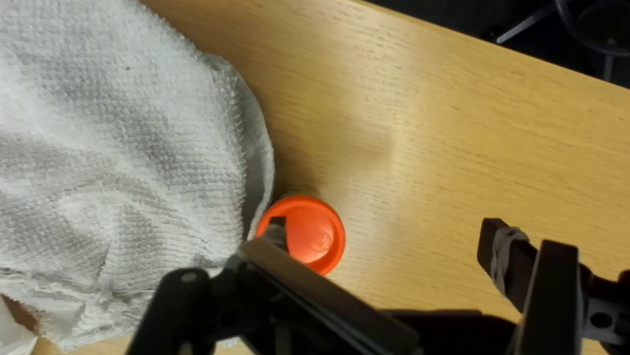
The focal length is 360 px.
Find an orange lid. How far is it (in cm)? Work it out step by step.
Pixel: (315, 231)
Edges: (269, 208), (343, 250)
Apparent span = sqrt((343 - 269)^2 + (250 - 208)^2) = 85 px
Real span: about 4.8 cm
Distance = focal length * real span / apparent span = 360 * 4.8 / 85 = 20.3 cm
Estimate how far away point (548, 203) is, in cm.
26.9
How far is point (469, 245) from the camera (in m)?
0.27
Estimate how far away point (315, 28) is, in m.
0.23
